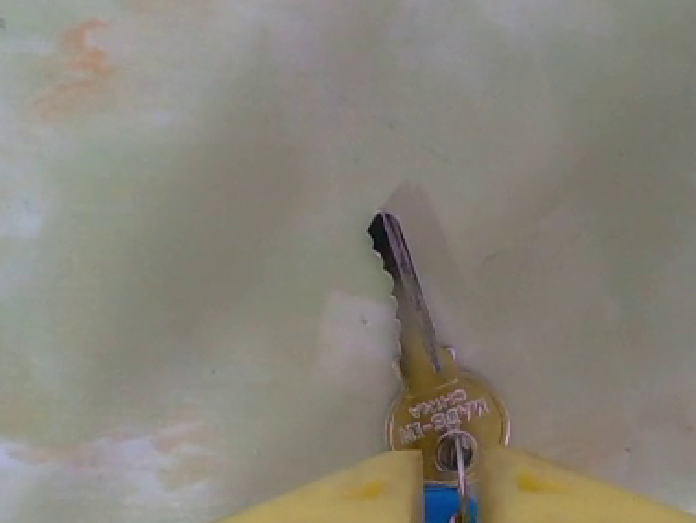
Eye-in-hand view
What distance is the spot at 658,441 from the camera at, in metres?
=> Somewhere near 0.109 m.
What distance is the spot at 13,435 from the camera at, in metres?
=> Somewhere near 0.112 m.
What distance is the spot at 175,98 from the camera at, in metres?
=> Somewhere near 0.106 m.
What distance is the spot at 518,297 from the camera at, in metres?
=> Somewhere near 0.107 m.
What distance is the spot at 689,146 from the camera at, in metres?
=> Somewhere near 0.104 m.
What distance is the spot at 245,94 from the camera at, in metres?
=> Somewhere near 0.106 m.
